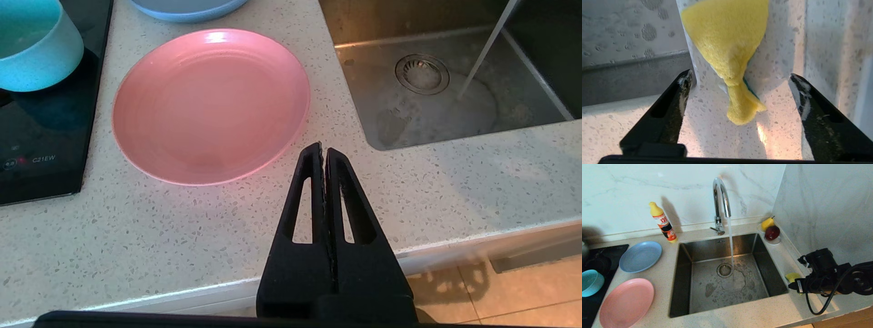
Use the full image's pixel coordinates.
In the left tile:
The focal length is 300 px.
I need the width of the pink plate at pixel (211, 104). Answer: About 20 cm.
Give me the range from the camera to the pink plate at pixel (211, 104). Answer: About 34 cm.
